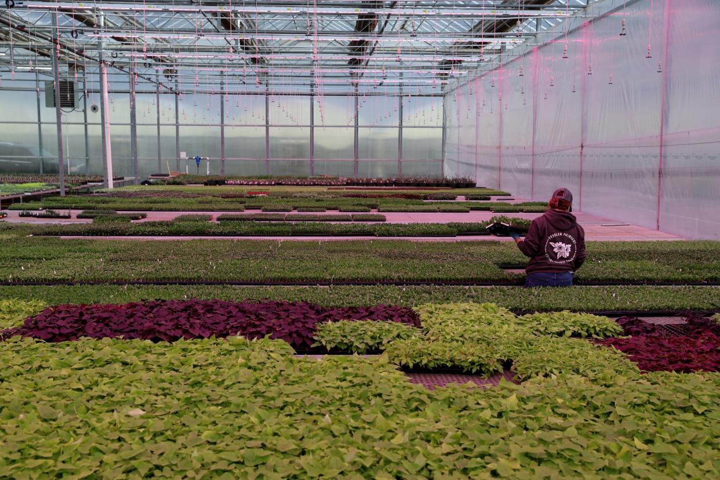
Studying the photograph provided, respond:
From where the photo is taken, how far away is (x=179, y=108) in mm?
45094

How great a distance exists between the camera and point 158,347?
5.85 meters

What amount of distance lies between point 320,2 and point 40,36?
15609 millimetres

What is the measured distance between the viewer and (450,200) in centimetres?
2753

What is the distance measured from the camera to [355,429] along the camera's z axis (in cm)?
405

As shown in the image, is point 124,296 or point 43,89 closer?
point 124,296

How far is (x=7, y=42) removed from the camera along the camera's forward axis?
3678 cm

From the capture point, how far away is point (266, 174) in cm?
4362

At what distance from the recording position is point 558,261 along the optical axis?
30.3 feet

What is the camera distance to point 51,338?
6.46m

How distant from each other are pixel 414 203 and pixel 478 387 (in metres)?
19.7

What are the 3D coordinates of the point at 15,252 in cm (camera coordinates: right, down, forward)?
(-662, 24, 1205)

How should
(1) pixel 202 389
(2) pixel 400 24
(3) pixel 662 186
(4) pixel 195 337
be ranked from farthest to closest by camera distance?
(2) pixel 400 24 → (3) pixel 662 186 → (4) pixel 195 337 → (1) pixel 202 389

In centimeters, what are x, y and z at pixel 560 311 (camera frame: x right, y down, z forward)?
(253, 90, 791)

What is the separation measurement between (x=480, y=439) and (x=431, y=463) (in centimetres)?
45

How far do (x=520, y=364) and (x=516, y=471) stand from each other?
2301 millimetres

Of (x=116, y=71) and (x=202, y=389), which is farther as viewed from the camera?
(x=116, y=71)

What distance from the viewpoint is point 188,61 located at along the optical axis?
146ft

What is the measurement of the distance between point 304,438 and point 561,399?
6.25 feet

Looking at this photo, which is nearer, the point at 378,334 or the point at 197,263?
the point at 378,334

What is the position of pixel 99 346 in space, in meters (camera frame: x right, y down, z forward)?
(-2.41, 0.99, 5.80)

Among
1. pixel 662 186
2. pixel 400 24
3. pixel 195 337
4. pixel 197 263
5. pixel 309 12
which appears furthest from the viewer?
pixel 400 24

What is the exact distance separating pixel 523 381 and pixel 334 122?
4307cm
